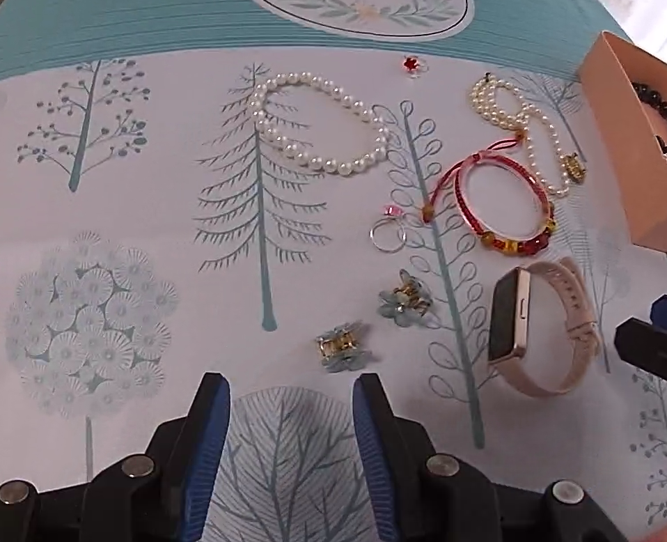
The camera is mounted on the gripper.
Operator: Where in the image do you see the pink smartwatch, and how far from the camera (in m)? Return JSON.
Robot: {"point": [541, 329], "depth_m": 0.19}
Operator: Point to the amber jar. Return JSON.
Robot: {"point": null}
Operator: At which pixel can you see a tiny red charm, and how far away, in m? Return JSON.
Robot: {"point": [411, 65], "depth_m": 0.24}
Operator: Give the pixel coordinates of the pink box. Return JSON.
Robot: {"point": [592, 87]}
